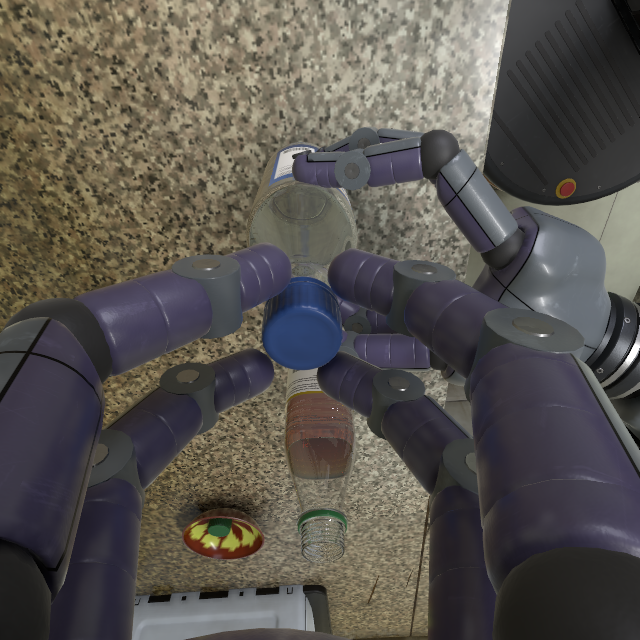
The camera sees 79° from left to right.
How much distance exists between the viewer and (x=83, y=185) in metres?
0.341

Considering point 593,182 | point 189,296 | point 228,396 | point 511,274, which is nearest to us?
point 189,296

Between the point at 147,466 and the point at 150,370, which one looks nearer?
the point at 147,466

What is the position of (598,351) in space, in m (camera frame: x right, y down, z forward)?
(0.151, 0.017, 0.210)

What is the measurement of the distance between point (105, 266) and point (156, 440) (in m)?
0.326

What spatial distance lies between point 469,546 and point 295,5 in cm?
33.7

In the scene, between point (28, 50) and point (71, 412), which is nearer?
point (71, 412)

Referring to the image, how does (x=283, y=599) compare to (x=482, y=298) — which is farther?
(x=283, y=599)

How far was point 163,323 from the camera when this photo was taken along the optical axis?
3.77 inches

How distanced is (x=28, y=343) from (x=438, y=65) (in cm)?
33.5

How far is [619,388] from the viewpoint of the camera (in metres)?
0.214

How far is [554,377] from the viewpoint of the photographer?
0.069 m

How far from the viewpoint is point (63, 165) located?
1.087 ft

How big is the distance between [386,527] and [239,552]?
248mm

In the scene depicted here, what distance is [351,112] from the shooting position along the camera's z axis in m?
0.314

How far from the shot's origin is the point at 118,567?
0.273ft

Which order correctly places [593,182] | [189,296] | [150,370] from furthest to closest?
[593,182]
[150,370]
[189,296]

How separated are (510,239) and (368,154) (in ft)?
0.271

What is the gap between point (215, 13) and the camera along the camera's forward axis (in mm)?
277

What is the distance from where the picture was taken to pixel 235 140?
1.061ft

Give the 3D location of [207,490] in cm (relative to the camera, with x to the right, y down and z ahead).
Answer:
(-17.1, 26.0, 59.1)

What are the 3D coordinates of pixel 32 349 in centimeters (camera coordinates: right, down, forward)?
(-5.0, 0.5, 6.8)

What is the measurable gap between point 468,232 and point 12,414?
0.195 meters
